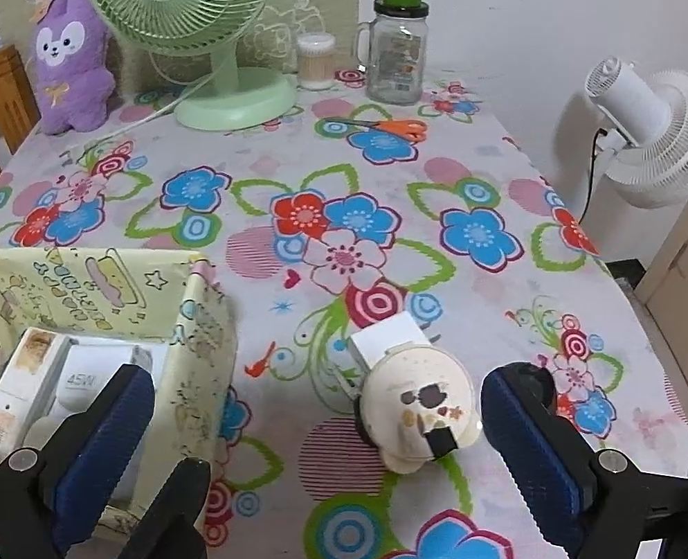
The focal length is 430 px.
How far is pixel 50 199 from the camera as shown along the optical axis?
0.407m

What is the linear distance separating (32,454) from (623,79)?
78.4 centimetres

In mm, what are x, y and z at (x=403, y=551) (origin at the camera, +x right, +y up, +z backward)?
(37, -158, -211)

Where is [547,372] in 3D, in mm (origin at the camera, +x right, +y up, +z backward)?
(142, -66, -269)

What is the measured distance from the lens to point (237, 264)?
350mm

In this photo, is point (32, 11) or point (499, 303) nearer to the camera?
point (499, 303)

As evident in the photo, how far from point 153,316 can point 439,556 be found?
23.2 cm

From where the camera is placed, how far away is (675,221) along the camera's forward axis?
107.2 cm

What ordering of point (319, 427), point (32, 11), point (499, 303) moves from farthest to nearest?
point (32, 11), point (499, 303), point (319, 427)

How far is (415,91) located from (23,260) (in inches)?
19.64

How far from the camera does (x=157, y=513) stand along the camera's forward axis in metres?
0.075

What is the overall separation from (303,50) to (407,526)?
56.8 centimetres

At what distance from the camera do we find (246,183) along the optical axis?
42.3cm

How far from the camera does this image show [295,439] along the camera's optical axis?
256 mm

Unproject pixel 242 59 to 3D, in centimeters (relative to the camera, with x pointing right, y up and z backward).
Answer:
(-15.6, 34.4, -59.1)

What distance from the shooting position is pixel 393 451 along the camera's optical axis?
240mm

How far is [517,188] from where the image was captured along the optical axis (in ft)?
1.419

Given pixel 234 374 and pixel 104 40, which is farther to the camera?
pixel 104 40

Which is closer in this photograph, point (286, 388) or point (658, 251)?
point (286, 388)

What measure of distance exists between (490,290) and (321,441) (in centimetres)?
18.2

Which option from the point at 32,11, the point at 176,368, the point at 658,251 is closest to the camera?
the point at 176,368

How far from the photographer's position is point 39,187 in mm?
422

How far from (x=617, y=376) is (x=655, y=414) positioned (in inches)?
1.91
